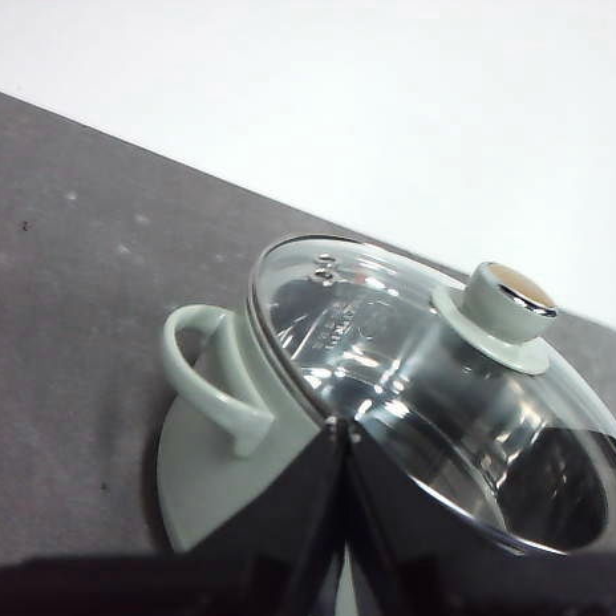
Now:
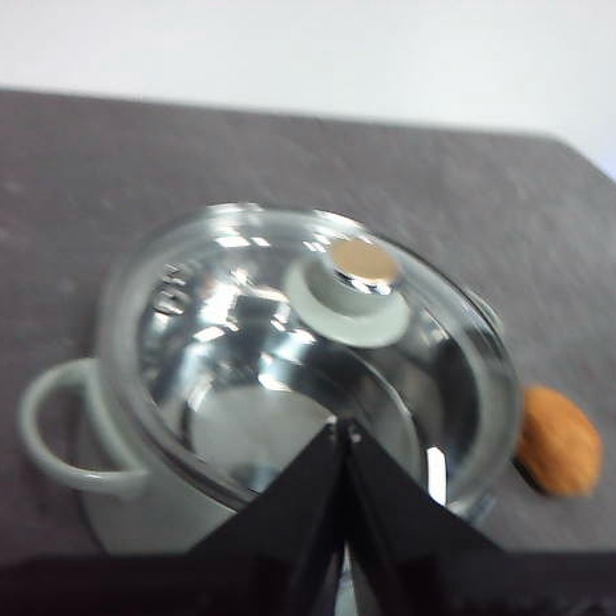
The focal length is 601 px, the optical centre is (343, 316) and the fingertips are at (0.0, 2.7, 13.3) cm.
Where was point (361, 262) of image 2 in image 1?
[519, 283]
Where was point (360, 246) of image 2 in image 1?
[516, 275]
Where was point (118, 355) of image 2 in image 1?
[262, 301]
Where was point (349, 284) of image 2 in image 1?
[509, 296]
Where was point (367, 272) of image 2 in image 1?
[526, 292]
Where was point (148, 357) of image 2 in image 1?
[282, 324]
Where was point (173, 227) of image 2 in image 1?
[320, 239]
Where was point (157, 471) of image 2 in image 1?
[288, 415]
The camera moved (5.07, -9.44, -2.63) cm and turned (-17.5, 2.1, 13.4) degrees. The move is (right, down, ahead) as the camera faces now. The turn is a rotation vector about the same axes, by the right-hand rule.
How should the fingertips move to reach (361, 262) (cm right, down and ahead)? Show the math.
In image 1: (519, 283)
Lens distortion: small
Corrected for the turn = (519, 283) rotated by (17.5, -2.1, -13.4) degrees = (472, 51)
Shift in y = 51 - 262 = -211 px
Pixels from centre = 51 - 316 = -265 px
Depth = (focal length * move down - pixels from centre * move ahead) / shift = (601 * (-9.44) - (-265) * (-2.63)) / (-211) = (-5673.44 - 696.95) / (-211) = -6370.39 / (-211) = 30.2 cm
Right of the camera = (x - centre x) * depth / focal length = (361 - 343) * 30.2 / 601 = 0.9 cm
Down from the camera = (y - centre y) * depth / focal length = (262 - 316) * 30.2 / 601 = -2.7 cm
Offset = (right, down, depth) - fingertips = (0.9, -2.7, 30.2) - (0.0, 2.7, 13.3) = (0.9, -5.4, 16.9) cm
Is that point where the fingertips would close? no
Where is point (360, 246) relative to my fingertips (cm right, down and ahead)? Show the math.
In image 1: (516, 275)
Lens distortion: small
Corrected for the turn = (516, 275) rotated by (17.5, -2.1, -13.4) degrees = (468, 43)
Shift in y = 43 - 246 = -203 px
Pixels from centre = 43 - 316 = -273 px
Depth = (focal length * move down - pixels from centre * move ahead) / shift = (601 * (-9.44) - (-273) * (-2.63)) / (-203) = (-5673.44 - 717.99) / (-203) = -6391.43 / (-203) = 31.5 cm
Right of the camera = (x - centre x) * depth / focal length = (360 - 343) * 31.5 / 601 = 0.9 cm
Down from the camera = (y - centre y) * depth / focal length = (246 - 316) * 31.5 / 601 = -3.7 cm
Offset = (right, down, depth) - fingertips = (0.9, -3.7, 31.5) - (0.0, 2.7, 13.3) = (0.9, -6.4, 18.2) cm
Is that point where the fingertips would close? no
